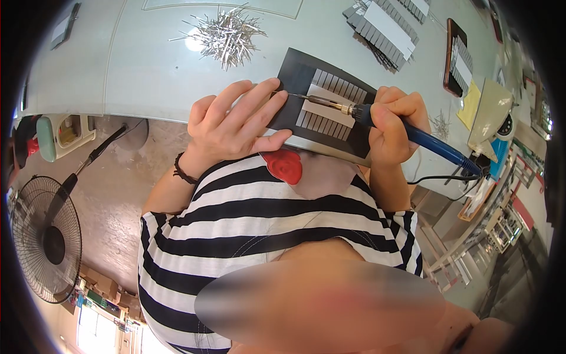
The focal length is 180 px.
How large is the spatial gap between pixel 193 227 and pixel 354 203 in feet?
0.653

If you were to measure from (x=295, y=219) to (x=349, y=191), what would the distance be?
8.1 centimetres

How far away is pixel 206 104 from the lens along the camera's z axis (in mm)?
153

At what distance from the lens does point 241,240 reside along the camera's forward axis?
0.173 metres

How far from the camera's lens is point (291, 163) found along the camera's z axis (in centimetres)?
23.0

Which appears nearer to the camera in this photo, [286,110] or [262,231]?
[262,231]

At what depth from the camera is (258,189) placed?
0.664ft

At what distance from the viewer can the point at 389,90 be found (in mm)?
138

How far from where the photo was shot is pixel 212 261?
159 mm

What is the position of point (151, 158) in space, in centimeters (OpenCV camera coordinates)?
(-90.2, -15.3, 98.7)

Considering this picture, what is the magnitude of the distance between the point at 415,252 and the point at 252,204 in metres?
0.271

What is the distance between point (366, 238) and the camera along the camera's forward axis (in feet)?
0.650

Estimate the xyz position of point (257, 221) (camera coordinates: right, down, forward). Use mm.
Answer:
(-28, 43, 189)

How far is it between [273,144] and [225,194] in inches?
3.26

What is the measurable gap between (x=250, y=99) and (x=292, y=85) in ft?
0.214

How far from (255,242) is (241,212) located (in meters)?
0.035

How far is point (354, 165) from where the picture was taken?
253 millimetres

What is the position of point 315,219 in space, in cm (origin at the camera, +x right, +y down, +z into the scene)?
(3.5, 4.3, 20.1)

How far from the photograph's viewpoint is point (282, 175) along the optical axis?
220 mm
